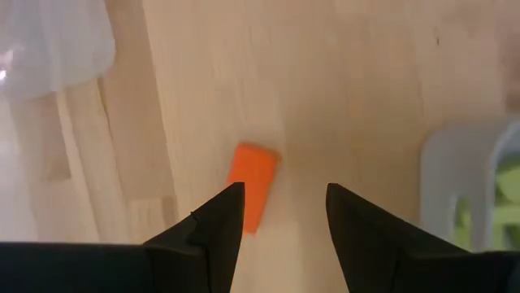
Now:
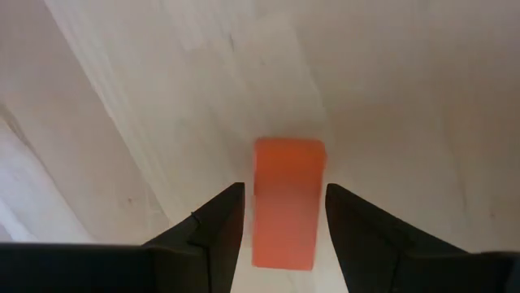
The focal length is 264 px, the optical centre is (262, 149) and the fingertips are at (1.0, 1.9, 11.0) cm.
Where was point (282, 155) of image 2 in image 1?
[251, 154]
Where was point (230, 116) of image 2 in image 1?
[229, 127]
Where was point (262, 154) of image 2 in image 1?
[240, 153]
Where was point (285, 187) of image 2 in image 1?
[248, 175]
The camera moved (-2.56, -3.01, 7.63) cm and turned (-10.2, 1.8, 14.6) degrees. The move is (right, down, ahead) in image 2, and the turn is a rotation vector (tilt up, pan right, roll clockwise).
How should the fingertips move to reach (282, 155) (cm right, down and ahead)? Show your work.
Same point in image 1: (251, 154)
Lens distortion: small
Without the rotation = (251, 154) rotated by (10.2, -1.8, -14.6) degrees = (238, 111)
Shift in x = 238 - 282 = -44 px
Pixels from centre = 238 - 262 = -24 px
Depth = (focal length * move right - pixels from centre * move ahead) / shift = (264 * (-2.56) - (-24) * 7.63) / (-44) = (-675.84 - (-183.12)) / (-44) = -492.72 / (-44) = 11.2 cm
Right of the camera = (x - centre x) * depth / focal length = (282 - 262) * 11.2 / 264 = 0.8 cm
Down from the camera = (y - centre y) * depth / focal length = (155 - 149) * 11.2 / 264 = 0.3 cm
From the fingertips = (right, down, depth) - fingertips = (0.8, 0.3, 11.2) - (1.0, 1.9, 11.0) = (-0.2, -1.6, 0.2) cm
Between the fingers? maybe
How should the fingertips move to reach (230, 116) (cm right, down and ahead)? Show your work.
Same point in image 1: (229, 127)
Lens distortion: small
Without the rotation = (229, 127) rotated by (10.2, -1.8, -14.6) degrees = (209, 89)
Shift in y = 89 - 116 = -27 px
Pixels from centre = 89 - 149 = -60 px
Depth = (focal length * move down - pixels from centre * move ahead) / shift = (264 * (-3.01) - (-60) * 7.63) / (-27) = (-794.64 - (-457.8)) / (-27) = -336.84 / (-27) = 12.5 cm
Right of the camera = (x - centre x) * depth / focal length = (230 - 262) * 12.5 / 264 = -1.5 cm
Down from the camera = (y - centre y) * depth / focal length = (116 - 149) * 12.5 / 264 = -1.6 cm
From the fingertips = (right, down, depth) - fingertips = (-1.5, -1.6, 12.5) - (1.0, 1.9, 11.0) = (-2.5, -3.5, 1.5) cm
Between the fingers? no
